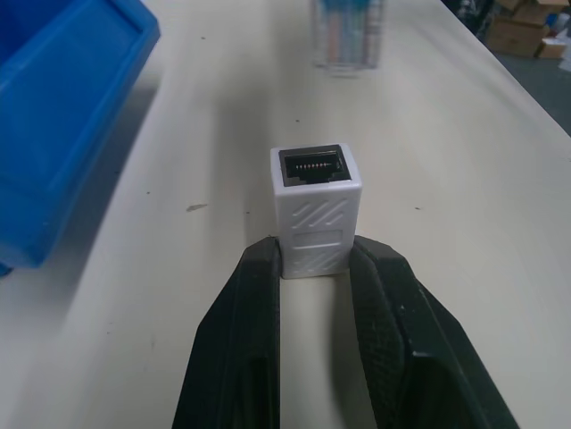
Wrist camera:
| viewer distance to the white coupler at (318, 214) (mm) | 86 |
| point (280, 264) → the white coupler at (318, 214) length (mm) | 20 |
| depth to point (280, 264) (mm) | 98 |
